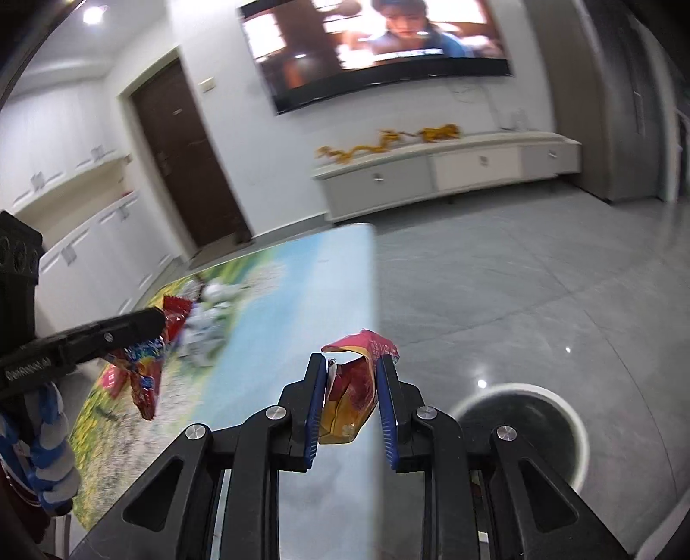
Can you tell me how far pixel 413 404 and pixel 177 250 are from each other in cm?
287.2

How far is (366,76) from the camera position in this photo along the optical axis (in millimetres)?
1136

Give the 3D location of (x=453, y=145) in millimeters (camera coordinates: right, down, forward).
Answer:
(555, -807, 1207)

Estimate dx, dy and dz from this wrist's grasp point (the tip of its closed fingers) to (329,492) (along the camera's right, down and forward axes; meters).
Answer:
(-0.016, 0.101, 0.018)

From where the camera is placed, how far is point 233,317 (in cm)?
35.3

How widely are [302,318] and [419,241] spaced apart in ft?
3.566

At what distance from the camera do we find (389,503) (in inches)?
17.83

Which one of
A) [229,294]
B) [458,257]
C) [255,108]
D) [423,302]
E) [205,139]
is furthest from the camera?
[205,139]

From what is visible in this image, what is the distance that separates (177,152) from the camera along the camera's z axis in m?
1.877

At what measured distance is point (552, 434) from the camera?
0.294m

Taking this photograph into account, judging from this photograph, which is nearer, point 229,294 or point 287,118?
point 229,294

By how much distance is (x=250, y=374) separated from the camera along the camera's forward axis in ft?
0.847

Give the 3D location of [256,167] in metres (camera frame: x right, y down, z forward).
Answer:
(-0.611, -0.821, 1.518)

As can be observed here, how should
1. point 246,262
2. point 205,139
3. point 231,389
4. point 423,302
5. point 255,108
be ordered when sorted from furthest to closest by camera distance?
point 205,139 > point 255,108 > point 423,302 > point 246,262 > point 231,389

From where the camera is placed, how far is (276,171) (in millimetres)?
1543

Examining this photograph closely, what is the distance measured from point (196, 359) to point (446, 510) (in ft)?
1.066

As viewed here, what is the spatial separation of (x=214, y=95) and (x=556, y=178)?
8.239 ft

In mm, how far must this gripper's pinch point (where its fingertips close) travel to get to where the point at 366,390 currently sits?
20

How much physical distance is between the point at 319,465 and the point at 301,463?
12.9cm

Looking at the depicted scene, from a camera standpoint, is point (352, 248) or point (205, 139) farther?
point (205, 139)

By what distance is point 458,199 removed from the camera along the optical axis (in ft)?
5.091

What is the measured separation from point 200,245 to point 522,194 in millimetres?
2957

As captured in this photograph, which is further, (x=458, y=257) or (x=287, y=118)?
(x=287, y=118)

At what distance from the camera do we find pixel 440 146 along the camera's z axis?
47.97 inches

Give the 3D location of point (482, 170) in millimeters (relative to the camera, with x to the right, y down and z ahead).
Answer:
(765, -717, 1288)

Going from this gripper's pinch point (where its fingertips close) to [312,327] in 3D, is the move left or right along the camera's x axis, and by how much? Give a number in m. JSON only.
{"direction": "left", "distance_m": 0.043}

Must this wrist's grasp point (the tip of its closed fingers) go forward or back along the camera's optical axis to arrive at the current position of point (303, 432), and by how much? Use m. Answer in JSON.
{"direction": "back", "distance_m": 0.059}
